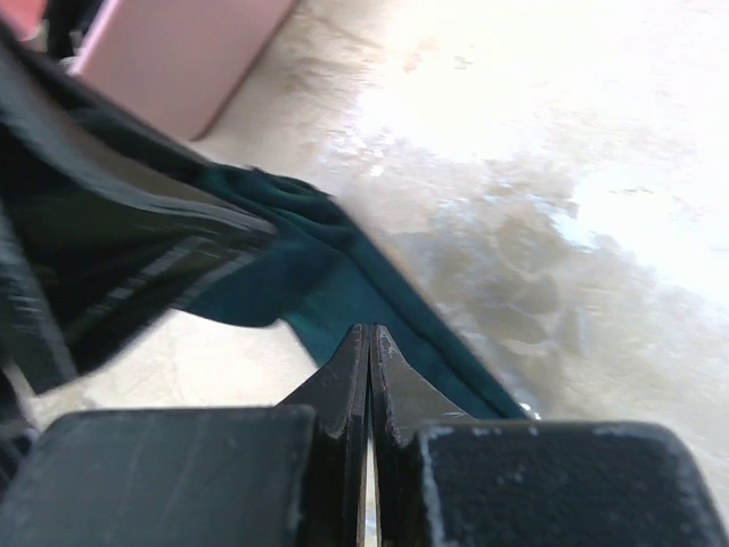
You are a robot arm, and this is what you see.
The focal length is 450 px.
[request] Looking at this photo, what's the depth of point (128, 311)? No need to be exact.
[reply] 13 cm
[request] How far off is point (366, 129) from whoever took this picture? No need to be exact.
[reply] 22 cm
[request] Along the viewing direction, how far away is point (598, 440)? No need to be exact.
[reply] 3 cm
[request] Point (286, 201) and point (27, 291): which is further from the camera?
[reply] point (286, 201)
